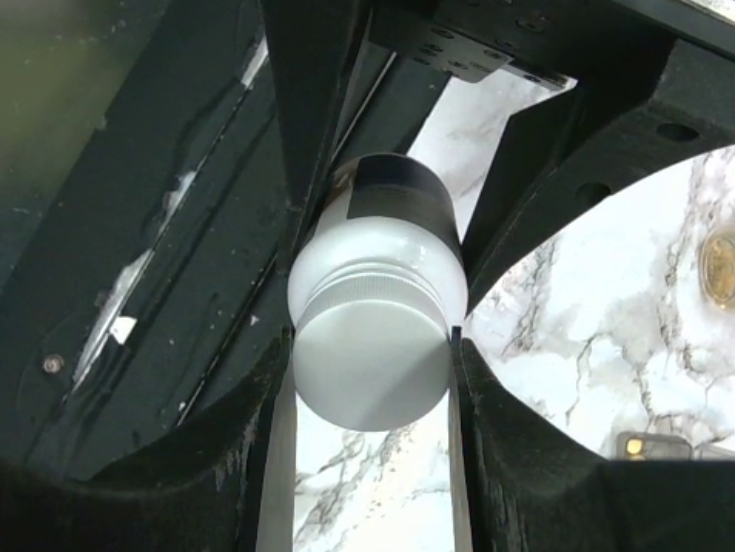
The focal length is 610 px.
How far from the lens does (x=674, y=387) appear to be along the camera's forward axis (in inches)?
13.53

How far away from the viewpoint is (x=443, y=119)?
13.80 inches

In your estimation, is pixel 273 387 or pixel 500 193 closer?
pixel 273 387

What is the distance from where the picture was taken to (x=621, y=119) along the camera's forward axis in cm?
11.4

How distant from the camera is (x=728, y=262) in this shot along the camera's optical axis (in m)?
0.32

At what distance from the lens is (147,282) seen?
1.153 ft

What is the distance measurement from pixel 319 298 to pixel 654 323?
271 mm

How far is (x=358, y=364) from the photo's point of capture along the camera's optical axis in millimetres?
141

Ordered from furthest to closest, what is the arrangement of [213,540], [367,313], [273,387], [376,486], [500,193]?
[376,486] → [500,193] → [367,313] → [273,387] → [213,540]

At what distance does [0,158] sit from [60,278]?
0.252 feet

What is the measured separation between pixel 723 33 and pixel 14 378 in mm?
374

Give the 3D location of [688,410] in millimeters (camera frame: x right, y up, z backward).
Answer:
(189, -79, -344)

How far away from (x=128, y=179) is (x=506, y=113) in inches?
8.68

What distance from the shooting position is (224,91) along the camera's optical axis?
1.152 ft

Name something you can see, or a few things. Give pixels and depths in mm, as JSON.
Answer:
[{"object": "cap", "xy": [373, 356], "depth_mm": 140}]

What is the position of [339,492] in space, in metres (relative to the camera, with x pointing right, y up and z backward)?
(-0.015, -0.124, -0.347)

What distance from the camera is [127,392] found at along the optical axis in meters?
0.35

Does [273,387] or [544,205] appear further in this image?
[544,205]
